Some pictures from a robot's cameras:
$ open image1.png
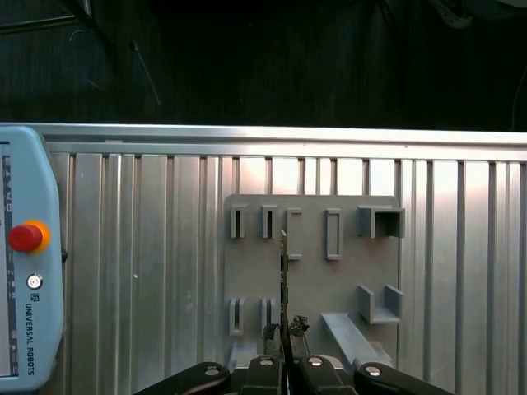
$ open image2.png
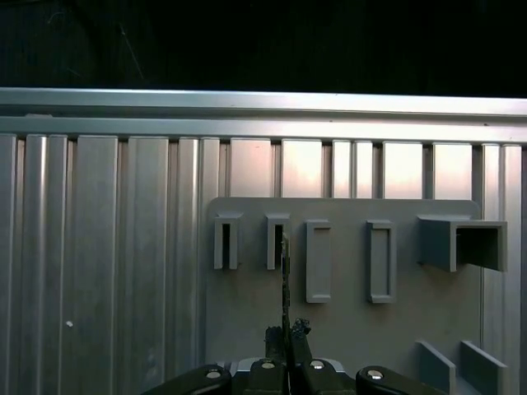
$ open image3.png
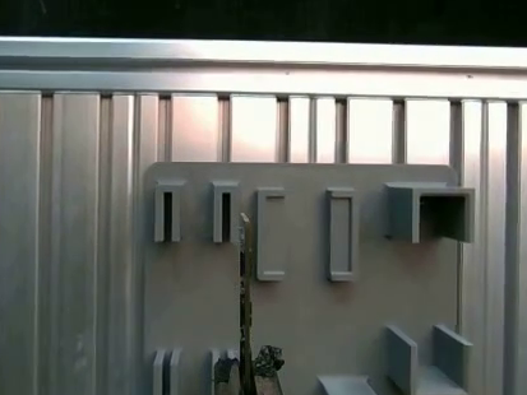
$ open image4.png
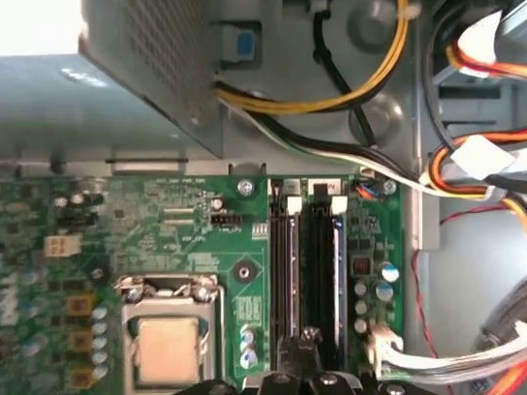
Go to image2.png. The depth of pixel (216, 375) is 0.10 m.
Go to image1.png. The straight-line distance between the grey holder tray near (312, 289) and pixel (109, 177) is 0.28 m.
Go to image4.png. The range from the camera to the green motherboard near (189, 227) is 0.20 m.
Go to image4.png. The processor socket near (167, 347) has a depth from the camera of 0.19 m.
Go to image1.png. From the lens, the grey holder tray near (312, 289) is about 0.39 m away.
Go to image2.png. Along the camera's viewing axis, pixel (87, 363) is 0.25 m out.
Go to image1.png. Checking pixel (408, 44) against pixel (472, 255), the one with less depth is pixel (472, 255).
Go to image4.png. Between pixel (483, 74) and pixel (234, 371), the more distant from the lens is pixel (234, 371).
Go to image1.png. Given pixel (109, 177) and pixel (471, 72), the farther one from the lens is pixel (471, 72).
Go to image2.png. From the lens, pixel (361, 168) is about 0.25 m away.
